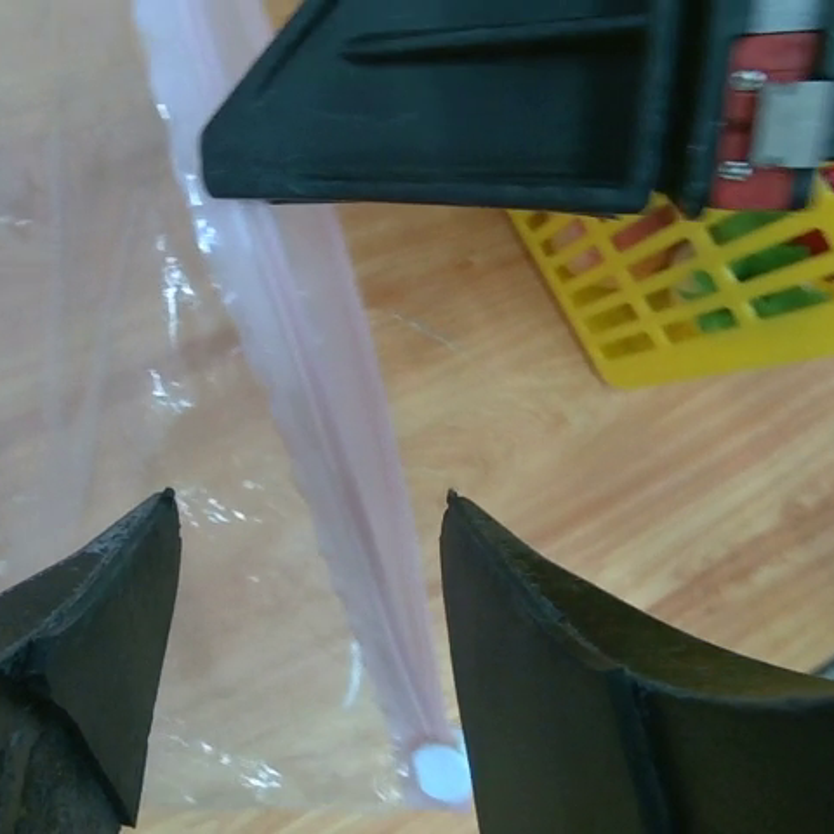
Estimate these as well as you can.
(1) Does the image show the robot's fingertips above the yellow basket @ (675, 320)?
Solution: No.
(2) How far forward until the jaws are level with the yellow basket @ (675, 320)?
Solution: 14.5 cm along the approach axis.
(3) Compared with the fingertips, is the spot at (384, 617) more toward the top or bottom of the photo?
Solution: The spot at (384, 617) is closer to the bottom edge than the fingertips.
